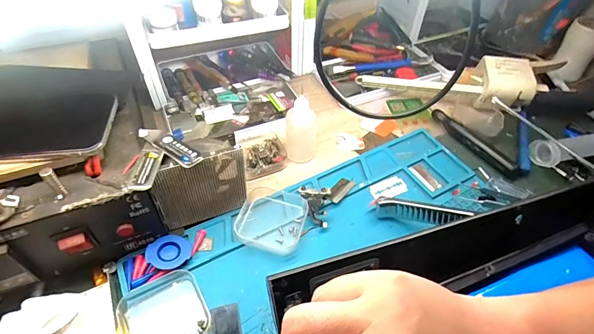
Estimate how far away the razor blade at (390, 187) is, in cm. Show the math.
Edges: (371, 195), (405, 182)
Real size across the view ≈ 4.0 cm
Size in pixels = √((405 − 371)² + (195 − 182)²) = 36 px
Focal length ≈ 330 px
Depth = focal length × real size ÷ size in pixels = 330 × 4.0 ÷ 36 = 36.7 cm
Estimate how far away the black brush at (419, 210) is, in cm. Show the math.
Edges: (373, 203), (473, 215)
Real size across the view ≈ 9.7 cm
Size in pixels = √((473 − 373)² + (215 − 203)²) = 101 px
Depth = focal length × real size ÷ size in pixels = 330 × 9.7 ÷ 101 = 31.7 cm
